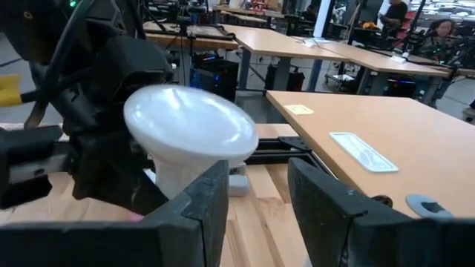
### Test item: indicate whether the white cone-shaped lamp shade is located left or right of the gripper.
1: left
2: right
1: left

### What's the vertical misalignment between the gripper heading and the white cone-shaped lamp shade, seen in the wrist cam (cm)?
1 centimeter up

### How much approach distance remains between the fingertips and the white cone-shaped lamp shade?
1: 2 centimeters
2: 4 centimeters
2: 4 centimeters

